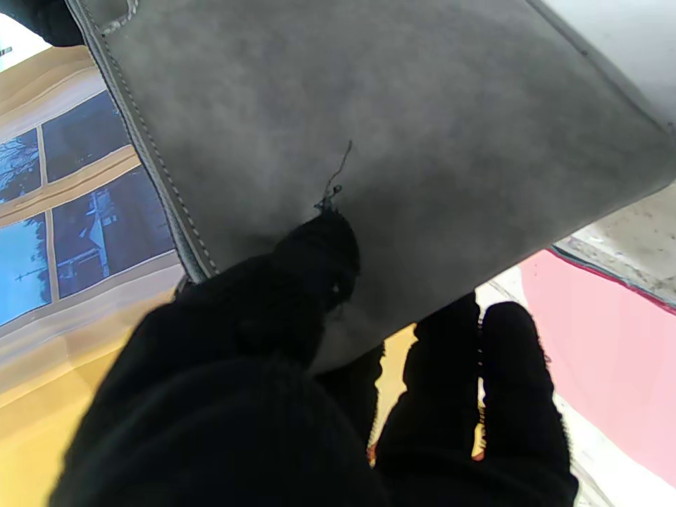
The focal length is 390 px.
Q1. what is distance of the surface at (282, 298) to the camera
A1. Roughly 3 inches.

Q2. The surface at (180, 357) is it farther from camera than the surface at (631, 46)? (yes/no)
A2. No.

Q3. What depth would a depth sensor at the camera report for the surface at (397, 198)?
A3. Roughly 5 inches.

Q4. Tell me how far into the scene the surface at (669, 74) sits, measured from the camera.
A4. Roughly 5 inches.

